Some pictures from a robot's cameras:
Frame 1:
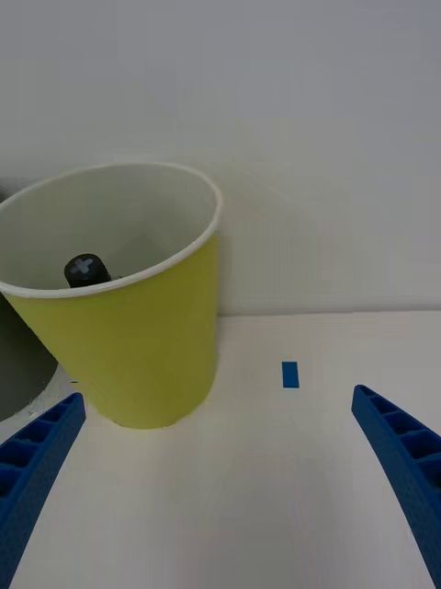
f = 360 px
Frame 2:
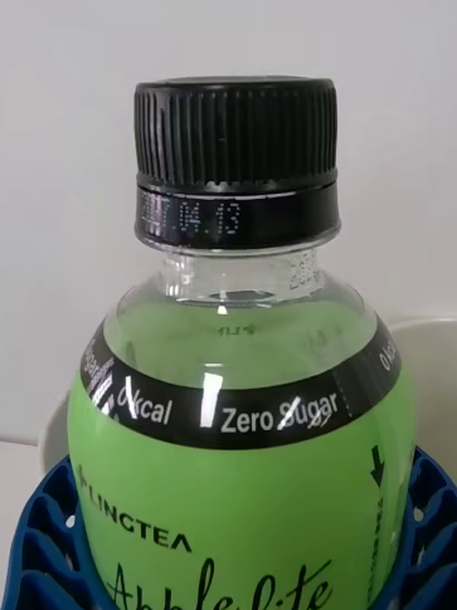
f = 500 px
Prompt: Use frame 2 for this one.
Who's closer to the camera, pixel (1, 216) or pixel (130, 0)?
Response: pixel (130, 0)

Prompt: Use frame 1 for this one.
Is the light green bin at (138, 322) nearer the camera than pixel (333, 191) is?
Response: Yes.

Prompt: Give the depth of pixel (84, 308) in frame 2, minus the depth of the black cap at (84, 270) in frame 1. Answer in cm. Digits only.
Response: 22.1

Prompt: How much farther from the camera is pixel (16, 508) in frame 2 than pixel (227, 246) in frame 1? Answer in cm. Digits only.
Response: 20.5

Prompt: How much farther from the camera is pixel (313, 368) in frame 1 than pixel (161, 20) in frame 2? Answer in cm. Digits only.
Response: 12.4

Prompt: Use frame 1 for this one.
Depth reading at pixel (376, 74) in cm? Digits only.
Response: 30.6

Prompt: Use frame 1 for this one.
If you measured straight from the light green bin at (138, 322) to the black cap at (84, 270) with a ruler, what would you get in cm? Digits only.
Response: 6.2

